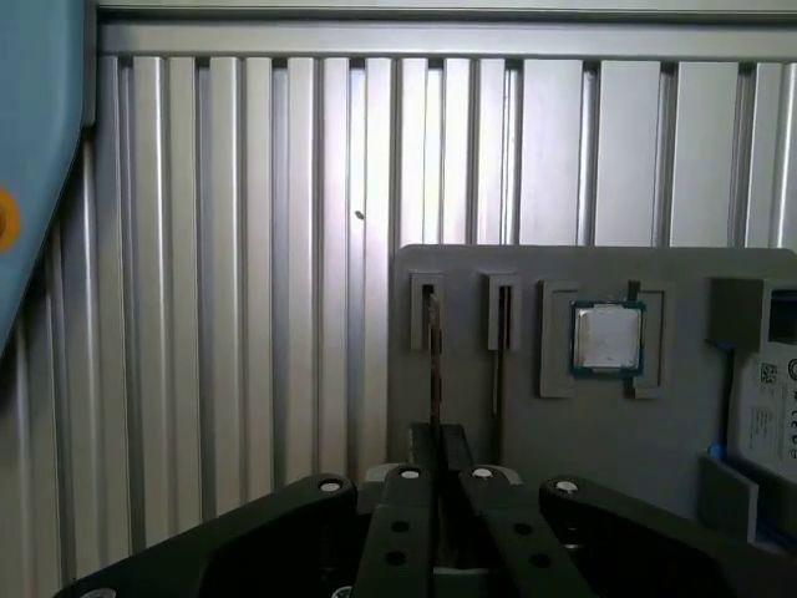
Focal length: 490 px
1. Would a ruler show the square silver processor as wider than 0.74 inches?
Yep.
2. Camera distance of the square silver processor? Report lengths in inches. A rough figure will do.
About 9 inches.
